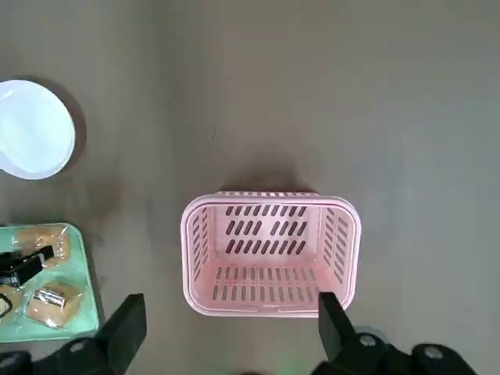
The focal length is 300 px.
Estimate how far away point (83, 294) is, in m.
0.658
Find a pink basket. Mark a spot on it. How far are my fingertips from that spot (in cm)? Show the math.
Where the fingertips would meet: pixel (234, 294), depth ~ 15.6 cm
Pink basket: pixel (261, 251), depth ~ 63.1 cm
Ahead = object depth - fingertip depth = 63.1 - 15.6 = 47.5 cm
Right of the fingertips ~ 3.0 cm
Down from the fingertips ~ 7.7 cm
Straight-line distance = sqrt(ahead**2 + right**2 + down**2) = sqrt(47.5**2 + 3.0**2 + 7.7**2) = 48.2 cm
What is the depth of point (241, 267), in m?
0.621
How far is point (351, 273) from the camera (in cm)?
48.3
